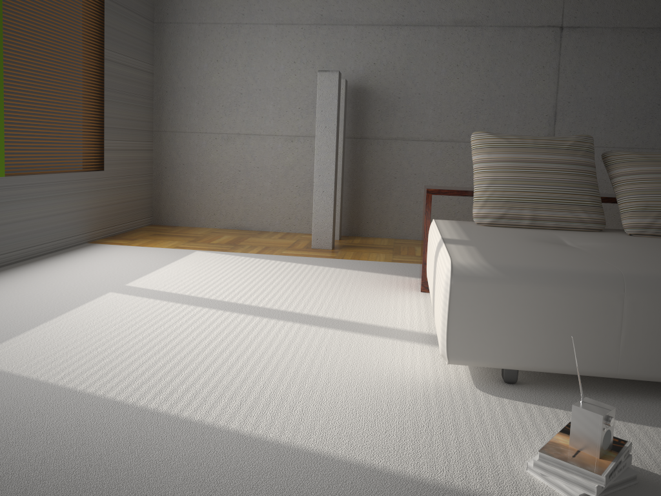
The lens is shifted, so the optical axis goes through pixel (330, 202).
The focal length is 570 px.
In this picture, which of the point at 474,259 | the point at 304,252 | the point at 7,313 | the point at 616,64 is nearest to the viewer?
the point at 474,259

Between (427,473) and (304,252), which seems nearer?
(427,473)

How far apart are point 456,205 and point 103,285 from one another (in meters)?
3.80

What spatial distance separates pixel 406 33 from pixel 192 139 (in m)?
2.66

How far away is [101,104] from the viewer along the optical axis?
559 centimetres

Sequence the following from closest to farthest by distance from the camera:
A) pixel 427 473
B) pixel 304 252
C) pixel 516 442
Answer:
1. pixel 427 473
2. pixel 516 442
3. pixel 304 252

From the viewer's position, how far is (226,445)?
1823 millimetres

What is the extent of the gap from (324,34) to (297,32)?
30cm

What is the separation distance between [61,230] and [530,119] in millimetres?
4711

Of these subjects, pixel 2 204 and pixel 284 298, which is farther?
pixel 2 204

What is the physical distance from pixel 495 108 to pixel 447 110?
0.50 m

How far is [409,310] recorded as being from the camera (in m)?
3.47

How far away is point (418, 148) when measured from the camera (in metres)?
6.21

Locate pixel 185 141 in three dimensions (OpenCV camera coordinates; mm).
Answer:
(-1663, -702, 6549)

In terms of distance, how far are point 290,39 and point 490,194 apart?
355 centimetres

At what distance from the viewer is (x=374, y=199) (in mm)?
6321

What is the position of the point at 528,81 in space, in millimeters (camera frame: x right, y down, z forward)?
(2089, -1275, 6004)

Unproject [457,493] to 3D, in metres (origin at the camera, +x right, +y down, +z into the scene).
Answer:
(0.36, 0.82, 1.61)

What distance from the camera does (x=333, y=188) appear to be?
17.7ft

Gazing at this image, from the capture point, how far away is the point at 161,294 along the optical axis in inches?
142

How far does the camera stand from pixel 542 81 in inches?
236

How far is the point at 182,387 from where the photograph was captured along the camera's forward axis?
225cm

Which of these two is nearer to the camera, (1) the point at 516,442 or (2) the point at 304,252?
(1) the point at 516,442
